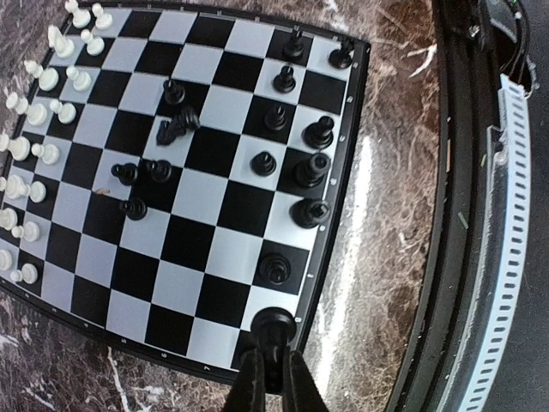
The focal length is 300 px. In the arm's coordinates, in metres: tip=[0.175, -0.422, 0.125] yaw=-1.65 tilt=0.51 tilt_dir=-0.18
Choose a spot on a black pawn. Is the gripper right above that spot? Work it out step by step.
Black pawn: at (285, 81)
Going straight down, the gripper lands at: (274, 363)
Offset right in the picture: about 0.016 m
Offset up in the picture: about 0.146 m
Picture right, in the arm's axes = (cos(yaw), sin(yaw)) = (cos(-1.65), sin(-1.65)) = (-0.079, -0.997)
Picture up, in the arm's axes = (-sin(yaw), cos(yaw)) = (0.997, -0.079)
Move = offset right * picture right + offset up * picture up = 0.016 * (-0.079, -0.997) + 0.146 * (0.997, -0.079) = (0.144, -0.027) m
Goal = tip + move = (0.175, -0.422) + (0.144, -0.027) = (0.319, -0.449) m
Distance to move = sqrt(0.144^2 + (-0.027)^2) = 0.147 m
Lined up (within 0.02 m)? 0.147 >= 0.02, so no
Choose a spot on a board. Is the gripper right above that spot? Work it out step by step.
Board: at (165, 287)
Going straight down, the gripper lands at: (274, 363)
Offset right in the picture: about -0.067 m
Offset up in the picture: about 0.010 m
Picture right, in the arm's axes = (cos(yaw), sin(yaw)) = (cos(-1.65), sin(-1.65)) = (-0.079, -0.997)
Picture up, in the arm's axes = (-sin(yaw), cos(yaw)) = (0.997, -0.079)
Move = offset right * picture right + offset up * picture up = -0.067 * (-0.079, -0.997) + 0.010 * (0.997, -0.079) = (0.015, 0.066) m
Goal = tip + move = (0.175, -0.422) + (0.015, 0.066) = (0.190, -0.356) m
Distance to move = sqrt(0.015^2 + 0.066^2) = 0.068 m
Lined up (within 0.02 m)? 0.068 >= 0.02, so no
